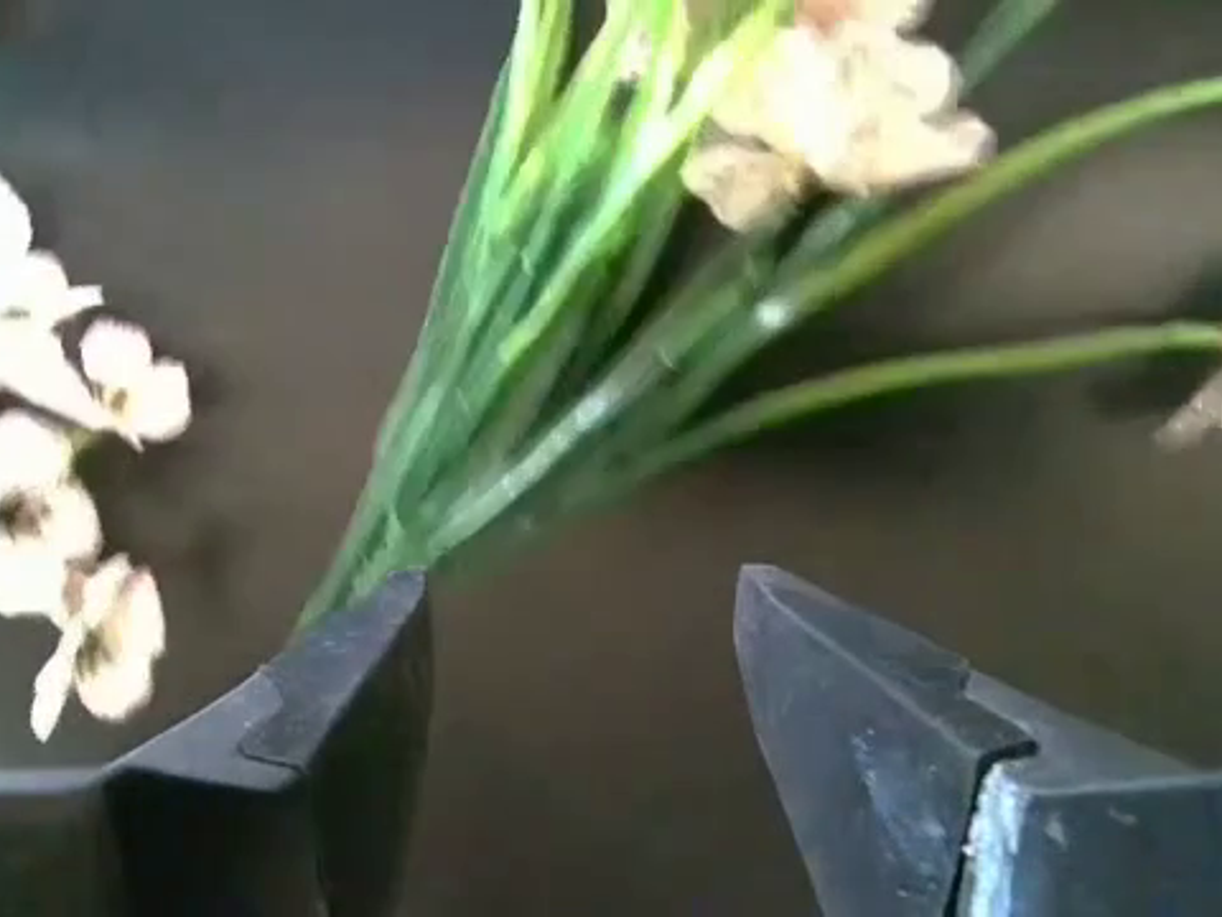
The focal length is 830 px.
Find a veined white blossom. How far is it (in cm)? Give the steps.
Pixel: (110, 648)
Endpoints: (60, 640), (151, 673)
Size in pixels = √((151 − 60)² + (673 − 640)²) = 97 px
Real size ≈ 2.0 cm
Depth = focal length × real size ÷ size in pixels = 830 × 2.0 ÷ 97 = 17.1 cm
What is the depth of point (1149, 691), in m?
0.15
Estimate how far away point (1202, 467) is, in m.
0.13
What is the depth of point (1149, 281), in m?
0.13
